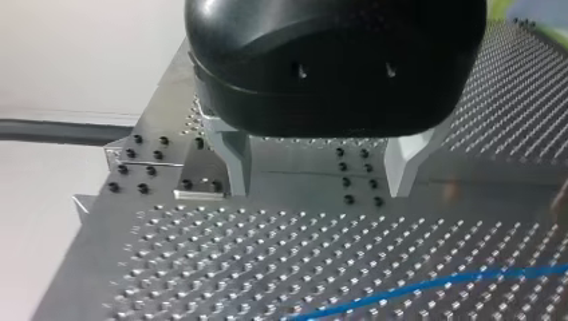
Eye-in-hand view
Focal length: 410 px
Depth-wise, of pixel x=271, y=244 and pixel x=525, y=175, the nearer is pixel x=271, y=244.
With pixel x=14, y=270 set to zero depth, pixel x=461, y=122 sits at -61cm.
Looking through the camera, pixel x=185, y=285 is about 33cm away.
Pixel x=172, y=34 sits 159cm from the camera.
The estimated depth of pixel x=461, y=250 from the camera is 38cm.
